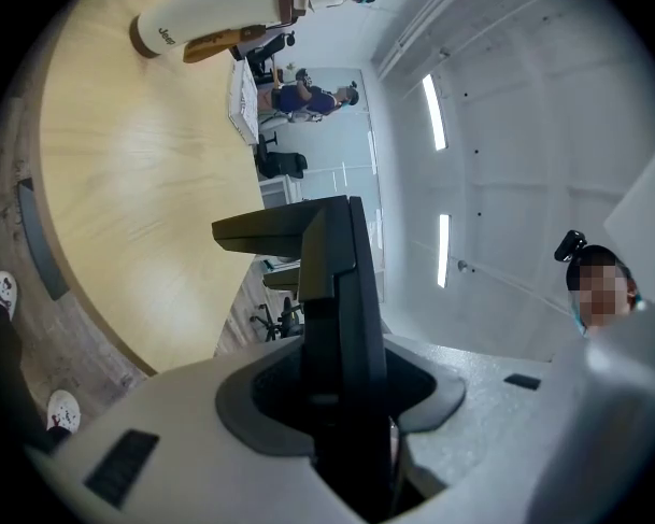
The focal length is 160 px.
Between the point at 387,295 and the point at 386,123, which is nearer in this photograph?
the point at 386,123

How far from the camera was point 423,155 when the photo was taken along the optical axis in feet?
8.481

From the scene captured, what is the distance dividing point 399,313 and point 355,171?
3.571 m

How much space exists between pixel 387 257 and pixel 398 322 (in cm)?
160.0

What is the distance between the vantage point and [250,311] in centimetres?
180.8

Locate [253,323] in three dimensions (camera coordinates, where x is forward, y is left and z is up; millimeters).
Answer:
(1805, 891, -735)

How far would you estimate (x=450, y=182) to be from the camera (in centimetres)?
233.6

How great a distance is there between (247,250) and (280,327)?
2.142 metres

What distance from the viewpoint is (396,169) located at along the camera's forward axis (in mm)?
2869

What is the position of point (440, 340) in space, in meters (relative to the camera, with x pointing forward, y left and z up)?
(3.174, -2.673, -1.907)

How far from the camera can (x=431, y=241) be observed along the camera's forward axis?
10.100 ft

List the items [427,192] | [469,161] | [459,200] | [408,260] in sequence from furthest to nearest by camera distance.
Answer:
[408,260] > [427,192] > [459,200] > [469,161]

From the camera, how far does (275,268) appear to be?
2.898 m

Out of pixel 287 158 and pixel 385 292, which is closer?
pixel 287 158

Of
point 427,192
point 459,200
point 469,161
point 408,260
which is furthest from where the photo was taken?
point 408,260

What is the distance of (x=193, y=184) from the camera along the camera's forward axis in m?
0.202

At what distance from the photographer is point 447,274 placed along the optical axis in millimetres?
2262

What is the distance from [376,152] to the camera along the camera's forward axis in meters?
2.713

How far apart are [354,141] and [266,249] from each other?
3392 millimetres

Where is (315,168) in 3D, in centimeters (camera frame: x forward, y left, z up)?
(266.2, 22.5, 167.6)

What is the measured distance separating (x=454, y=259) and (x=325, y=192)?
2.860 metres

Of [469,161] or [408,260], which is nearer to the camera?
[469,161]

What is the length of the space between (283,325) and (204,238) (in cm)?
191.5
